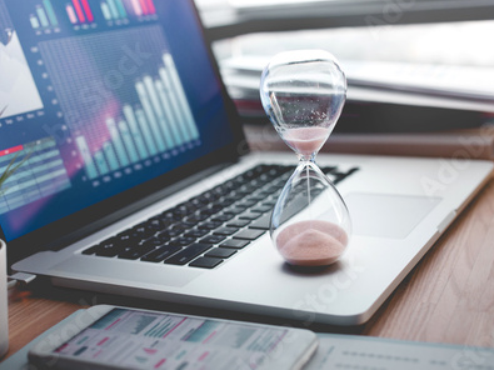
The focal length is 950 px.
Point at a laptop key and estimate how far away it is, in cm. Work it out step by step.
Location: (188, 254)
Edge pixels: (165, 263), (210, 245)
Apparent size = √((210 - 165)² + (263 - 245)²) = 48 px
Real size ≈ 3.6 cm
Distance from the camera = focal length × real size / apparent size = 950 × 3.6 / 48 = 71.2 cm
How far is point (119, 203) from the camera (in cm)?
82.2
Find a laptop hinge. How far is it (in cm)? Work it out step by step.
Location: (135, 206)
Edge pixels: (50, 249), (233, 164)
Apparent size = √((233 - 50)² + (249 - 164)²) = 202 px
Real size ≈ 16.7 cm
Distance from the camera = focal length × real size / apparent size = 950 × 16.7 / 202 = 78.5 cm
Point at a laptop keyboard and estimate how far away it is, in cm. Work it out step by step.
Location: (206, 223)
Edge pixels: (81, 253), (354, 170)
Apparent size = √((354 - 81)² + (253 - 170)²) = 285 px
Real size ≈ 23.1 cm
Distance from the camera = focal length × real size / apparent size = 950 × 23.1 / 285 = 77.0 cm
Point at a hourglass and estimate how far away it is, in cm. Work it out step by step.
Location: (305, 130)
Edge pixels: (300, 50), (313, 265)
Apparent size = √((313 - 300)² + (265 - 50)²) = 215 px
Real size ≈ 15.1 cm
Distance from the camera = focal length × real size / apparent size = 950 × 15.1 / 215 = 66.7 cm
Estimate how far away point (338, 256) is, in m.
0.675
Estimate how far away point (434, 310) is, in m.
0.634
